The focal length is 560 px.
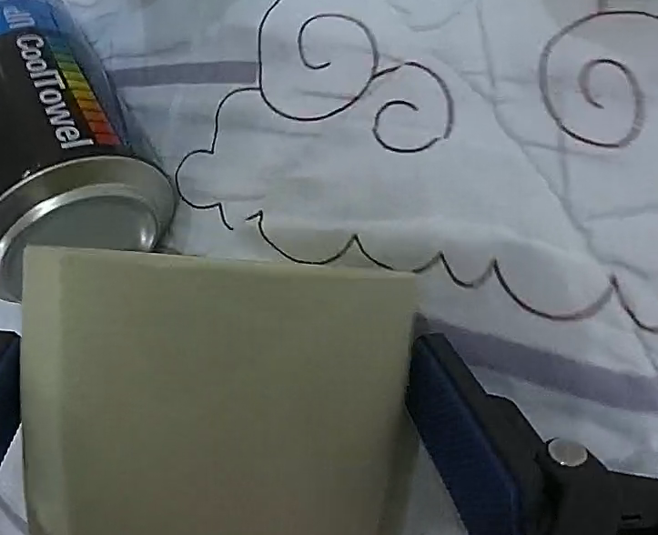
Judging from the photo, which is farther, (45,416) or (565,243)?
(565,243)

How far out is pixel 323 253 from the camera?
138 mm

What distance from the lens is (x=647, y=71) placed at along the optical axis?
10.1 centimetres

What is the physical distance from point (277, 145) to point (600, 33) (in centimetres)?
8.7

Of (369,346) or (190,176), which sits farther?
(190,176)

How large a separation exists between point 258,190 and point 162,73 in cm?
6.1

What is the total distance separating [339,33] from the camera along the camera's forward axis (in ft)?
0.46

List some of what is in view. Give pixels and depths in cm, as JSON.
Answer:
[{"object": "pale green cup", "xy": [216, 444], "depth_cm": 8.7}]

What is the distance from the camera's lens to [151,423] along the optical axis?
0.08 m

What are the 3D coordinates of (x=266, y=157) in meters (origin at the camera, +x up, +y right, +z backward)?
(0.029, -0.017, -0.149)

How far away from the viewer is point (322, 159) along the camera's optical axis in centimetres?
14.0

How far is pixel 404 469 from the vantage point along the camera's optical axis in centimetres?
12.2

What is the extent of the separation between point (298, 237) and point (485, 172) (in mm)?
49

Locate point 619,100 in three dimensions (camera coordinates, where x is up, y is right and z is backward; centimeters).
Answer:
(3.2, 6.3, -10.4)

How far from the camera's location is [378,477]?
10.7cm

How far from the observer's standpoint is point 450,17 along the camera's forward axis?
12.4cm

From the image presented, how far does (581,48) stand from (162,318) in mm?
102

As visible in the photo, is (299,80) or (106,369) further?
(299,80)
